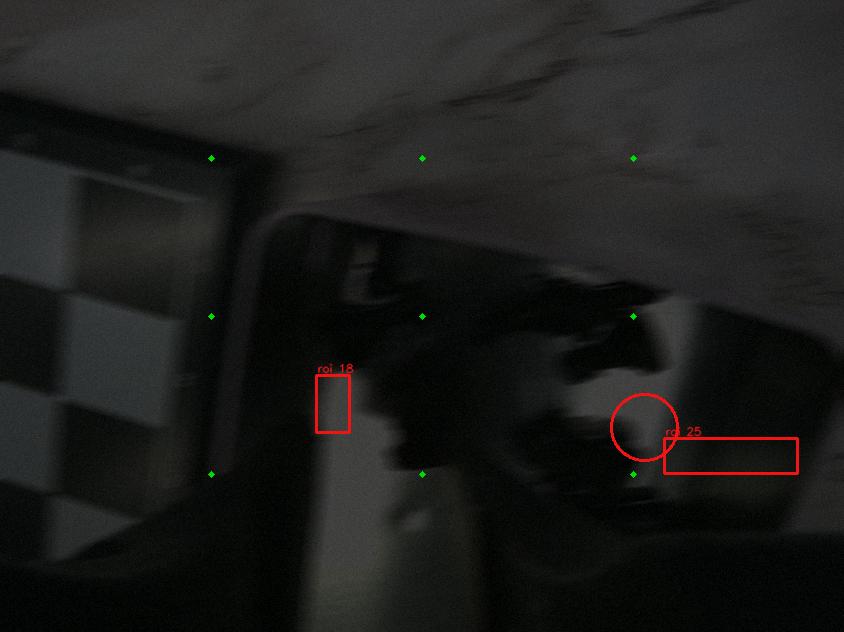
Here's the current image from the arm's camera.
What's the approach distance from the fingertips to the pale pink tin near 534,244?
38 mm.

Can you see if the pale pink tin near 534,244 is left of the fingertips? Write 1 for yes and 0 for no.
0

